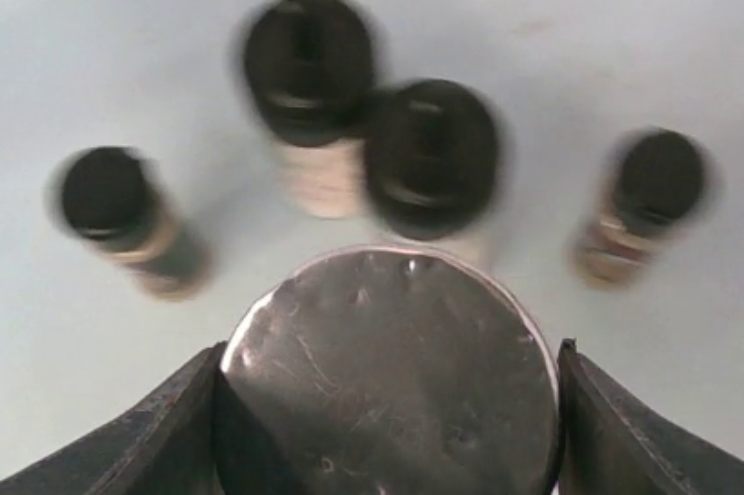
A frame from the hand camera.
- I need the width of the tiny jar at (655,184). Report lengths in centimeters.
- 3.2 centimeters
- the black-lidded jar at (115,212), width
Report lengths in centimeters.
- 3.4 centimeters
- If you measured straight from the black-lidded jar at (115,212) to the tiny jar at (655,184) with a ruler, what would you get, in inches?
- 8.4 inches
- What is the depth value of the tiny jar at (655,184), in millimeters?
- 307 millimeters
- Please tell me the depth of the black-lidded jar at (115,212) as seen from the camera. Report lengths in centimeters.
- 30.8 centimeters
